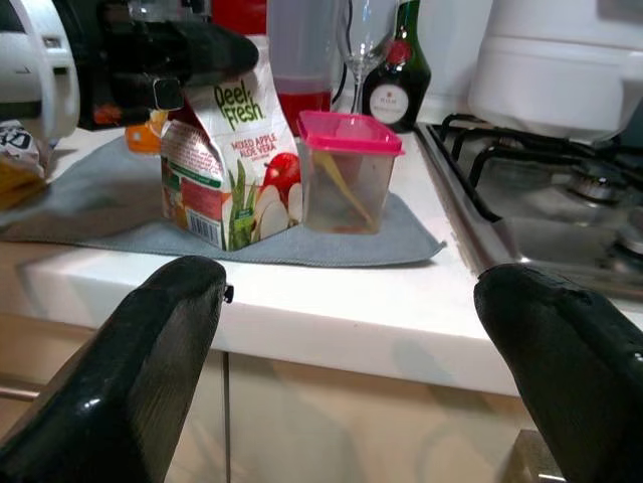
Question: How far off is the surface at (242, 411) from the surface at (174, 60)?
1. 33.3 centimeters
2. 51.5 centimeters
3. 79.5 centimeters
4. 21.6 centimeters
Answer: 4.

Question: How far off is the surface at (89, 65) from the surface at (319, 367)?
1. 37.5 centimeters
2. 9.6 centimeters
3. 18.9 centimeters
4. 74.2 centimeters
Answer: 3.

Question: How far off is the surface at (163, 273) from the surface at (324, 160)?
1. 12.5 centimeters
2. 5.8 centimeters
3. 18.3 centimeters
4. 8.5 centimeters
Answer: 3.

Question: How far does the surface at (319, 367) lie from the point of view of this shot?
1. 55.5 centimeters
2. 36.3 centimeters
3. 84.9 centimeters
4. 23.7 centimeters
Answer: 4.

Question: Does the camera see the surface at (163, 273) at a greater distance than the surface at (174, 60)?
1. No
2. Yes
Answer: 1.

